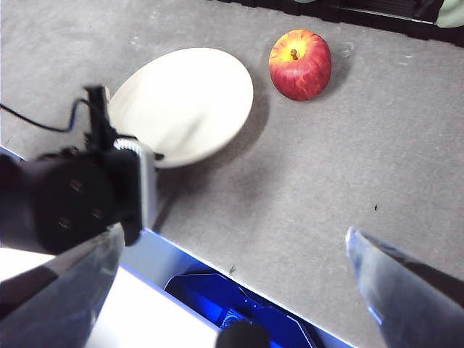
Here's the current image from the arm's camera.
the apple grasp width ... 68 millimetres
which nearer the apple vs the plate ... The apple
